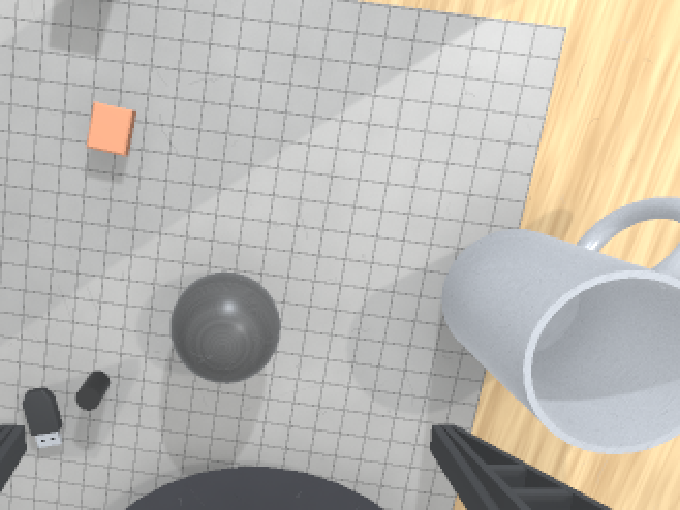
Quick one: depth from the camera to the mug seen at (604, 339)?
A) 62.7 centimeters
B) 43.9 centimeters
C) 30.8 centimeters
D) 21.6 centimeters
C
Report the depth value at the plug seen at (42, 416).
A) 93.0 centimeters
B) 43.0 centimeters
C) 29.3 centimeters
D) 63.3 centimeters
C
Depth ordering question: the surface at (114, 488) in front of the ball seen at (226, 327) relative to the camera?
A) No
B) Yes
A
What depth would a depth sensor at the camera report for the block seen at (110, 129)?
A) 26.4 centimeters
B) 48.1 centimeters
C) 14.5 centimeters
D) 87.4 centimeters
A
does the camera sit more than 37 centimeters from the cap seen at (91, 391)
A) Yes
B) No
B
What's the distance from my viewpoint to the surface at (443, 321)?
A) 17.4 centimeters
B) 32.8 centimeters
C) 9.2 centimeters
B
